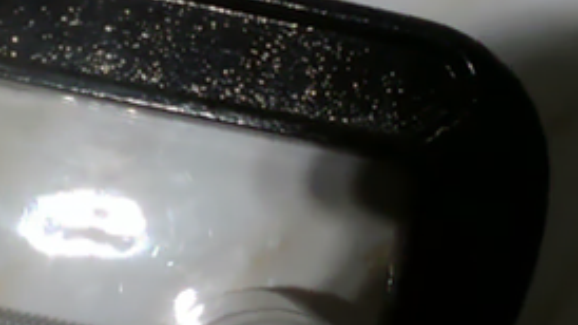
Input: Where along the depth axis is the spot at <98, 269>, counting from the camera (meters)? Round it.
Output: Around 0.30 meters.
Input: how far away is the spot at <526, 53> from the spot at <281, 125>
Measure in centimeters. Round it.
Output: Around 8 centimeters.
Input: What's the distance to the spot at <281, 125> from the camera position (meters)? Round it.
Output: Around 0.30 meters.
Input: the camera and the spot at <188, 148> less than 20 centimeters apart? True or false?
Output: False.
